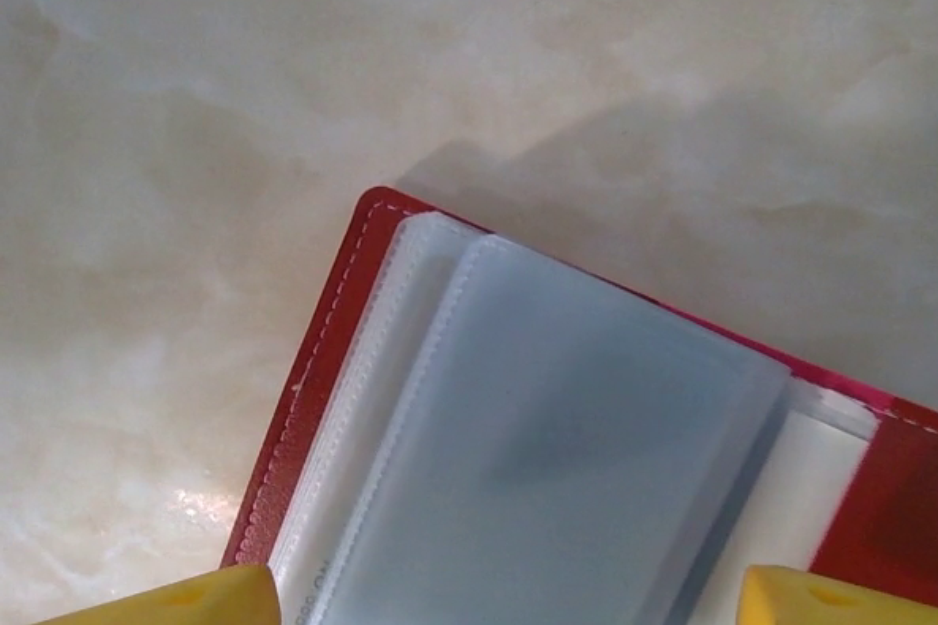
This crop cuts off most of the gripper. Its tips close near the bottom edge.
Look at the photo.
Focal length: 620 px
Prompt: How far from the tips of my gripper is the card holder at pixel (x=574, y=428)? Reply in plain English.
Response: Measured at the fingertips, my distance to the card holder at pixel (x=574, y=428) is 0.029 m.

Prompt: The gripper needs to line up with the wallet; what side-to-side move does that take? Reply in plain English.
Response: The lateral offset of the wallet from the gripper fingertips is 0.003 m to the right.

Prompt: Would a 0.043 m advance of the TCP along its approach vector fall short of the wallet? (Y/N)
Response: N

